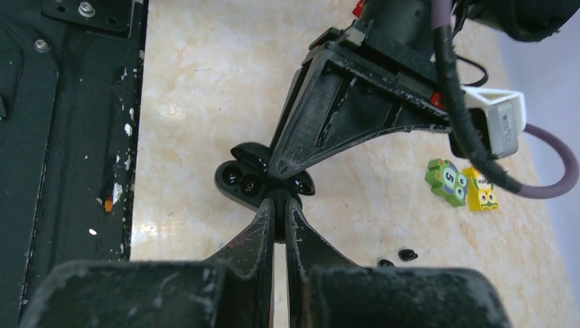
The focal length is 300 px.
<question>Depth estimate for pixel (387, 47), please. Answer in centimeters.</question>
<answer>roughly 16.7 cm</answer>
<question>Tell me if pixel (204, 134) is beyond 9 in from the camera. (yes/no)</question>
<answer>yes</answer>
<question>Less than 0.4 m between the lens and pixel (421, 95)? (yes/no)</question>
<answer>yes</answer>
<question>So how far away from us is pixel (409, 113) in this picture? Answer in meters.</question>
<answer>roughly 0.189 m</answer>
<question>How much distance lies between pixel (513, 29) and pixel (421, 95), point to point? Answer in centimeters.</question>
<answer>roughly 8.0 cm</answer>
